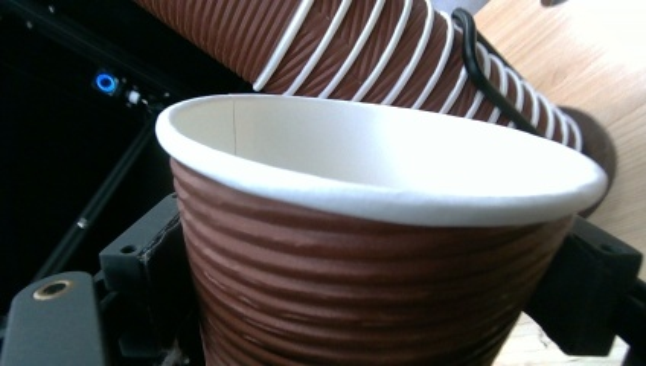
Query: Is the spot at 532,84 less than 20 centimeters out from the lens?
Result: No.
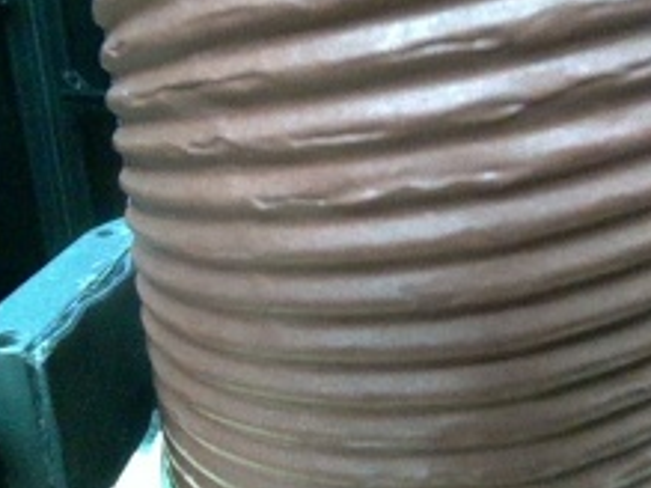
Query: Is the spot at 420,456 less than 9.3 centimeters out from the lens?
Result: Yes.
